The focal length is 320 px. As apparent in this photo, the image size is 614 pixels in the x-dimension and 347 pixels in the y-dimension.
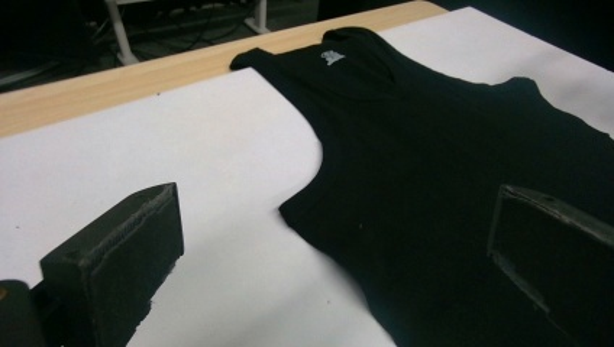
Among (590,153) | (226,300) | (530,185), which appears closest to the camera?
(226,300)

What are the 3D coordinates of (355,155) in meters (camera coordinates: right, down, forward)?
(0.043, -0.016, 0.282)

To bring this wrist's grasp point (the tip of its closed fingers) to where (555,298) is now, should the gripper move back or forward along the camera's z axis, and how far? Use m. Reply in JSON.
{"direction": "back", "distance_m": 0.043}

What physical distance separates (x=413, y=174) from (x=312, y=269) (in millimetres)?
129

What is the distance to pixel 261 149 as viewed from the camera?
27.7cm

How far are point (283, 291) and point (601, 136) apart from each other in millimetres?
402

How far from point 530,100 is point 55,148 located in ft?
1.637

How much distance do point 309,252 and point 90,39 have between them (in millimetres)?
1410

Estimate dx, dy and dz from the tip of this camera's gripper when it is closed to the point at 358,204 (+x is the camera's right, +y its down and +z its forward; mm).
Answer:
(31, 17, 133)

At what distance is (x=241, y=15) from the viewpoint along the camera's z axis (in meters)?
1.884

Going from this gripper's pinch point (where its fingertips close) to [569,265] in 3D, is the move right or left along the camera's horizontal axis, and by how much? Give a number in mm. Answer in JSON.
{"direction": "right", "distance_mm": 47}

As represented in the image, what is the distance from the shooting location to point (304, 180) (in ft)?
0.857

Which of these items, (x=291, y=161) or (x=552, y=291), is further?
(x=291, y=161)

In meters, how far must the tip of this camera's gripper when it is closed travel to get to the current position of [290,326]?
0.112

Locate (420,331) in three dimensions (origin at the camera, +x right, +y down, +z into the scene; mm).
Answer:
(69, 96, 190)

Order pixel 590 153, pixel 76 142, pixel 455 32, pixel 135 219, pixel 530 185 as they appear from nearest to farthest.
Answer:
pixel 135 219
pixel 76 142
pixel 530 185
pixel 590 153
pixel 455 32

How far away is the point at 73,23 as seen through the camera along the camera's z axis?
1.129 m

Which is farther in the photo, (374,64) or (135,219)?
(374,64)

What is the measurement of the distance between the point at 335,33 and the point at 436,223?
32.8 cm

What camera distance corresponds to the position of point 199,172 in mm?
251

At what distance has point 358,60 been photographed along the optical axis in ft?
1.315

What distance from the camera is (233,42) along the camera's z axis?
1.432 ft

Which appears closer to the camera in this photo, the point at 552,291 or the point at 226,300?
the point at 552,291

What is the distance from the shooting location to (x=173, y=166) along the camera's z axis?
252 millimetres

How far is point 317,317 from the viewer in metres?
0.191

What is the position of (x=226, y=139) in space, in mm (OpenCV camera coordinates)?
(-72, -31, 280)
